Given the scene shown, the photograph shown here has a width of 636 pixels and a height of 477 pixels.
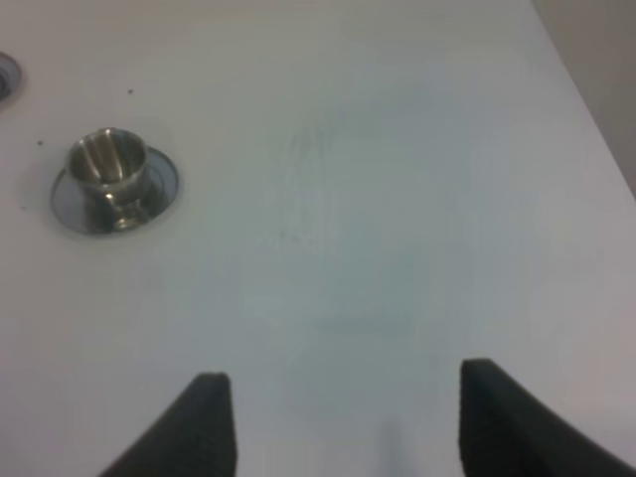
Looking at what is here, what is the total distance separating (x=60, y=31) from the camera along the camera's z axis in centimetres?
58.8

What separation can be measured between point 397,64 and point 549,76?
5.69 inches

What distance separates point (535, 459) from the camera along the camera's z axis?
0.266 ft

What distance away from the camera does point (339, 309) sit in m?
0.42

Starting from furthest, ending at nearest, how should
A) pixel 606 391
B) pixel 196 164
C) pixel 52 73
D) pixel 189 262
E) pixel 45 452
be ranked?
pixel 52 73, pixel 196 164, pixel 189 262, pixel 606 391, pixel 45 452

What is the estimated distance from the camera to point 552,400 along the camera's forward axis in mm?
382

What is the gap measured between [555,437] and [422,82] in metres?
0.52

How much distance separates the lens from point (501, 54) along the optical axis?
1.954 ft

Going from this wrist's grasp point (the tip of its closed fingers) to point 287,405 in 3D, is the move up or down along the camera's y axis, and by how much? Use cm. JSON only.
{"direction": "down", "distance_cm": 7.2}

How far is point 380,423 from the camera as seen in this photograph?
371 mm

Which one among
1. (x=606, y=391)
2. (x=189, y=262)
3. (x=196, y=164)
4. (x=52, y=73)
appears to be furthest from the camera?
(x=52, y=73)

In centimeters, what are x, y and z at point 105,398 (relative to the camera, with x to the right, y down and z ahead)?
(-13.0, 9.7, 37.4)

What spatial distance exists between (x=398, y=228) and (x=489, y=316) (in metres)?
0.10

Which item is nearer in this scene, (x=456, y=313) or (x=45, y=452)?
(x=45, y=452)

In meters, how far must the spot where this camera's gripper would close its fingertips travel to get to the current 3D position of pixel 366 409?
0.27

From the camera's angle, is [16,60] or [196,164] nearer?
[196,164]

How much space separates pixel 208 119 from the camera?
1.724 ft

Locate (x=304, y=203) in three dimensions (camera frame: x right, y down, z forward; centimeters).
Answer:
(-0.9, -3.1, 47.3)

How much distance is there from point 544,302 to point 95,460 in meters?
0.31

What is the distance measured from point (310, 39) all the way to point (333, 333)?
1.074 ft

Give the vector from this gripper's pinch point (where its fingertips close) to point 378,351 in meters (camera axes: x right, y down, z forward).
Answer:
(0.037, 0.042, 0.280)

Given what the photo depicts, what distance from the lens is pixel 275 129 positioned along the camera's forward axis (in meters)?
0.52

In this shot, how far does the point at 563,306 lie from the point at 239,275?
0.23 metres

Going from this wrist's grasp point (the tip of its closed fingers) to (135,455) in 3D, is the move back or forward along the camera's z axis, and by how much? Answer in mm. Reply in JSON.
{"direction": "back", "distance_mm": 32}

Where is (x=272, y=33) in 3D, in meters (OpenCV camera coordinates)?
(-0.043, -0.209, 0.602)

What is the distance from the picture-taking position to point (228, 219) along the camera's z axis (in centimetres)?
46.1
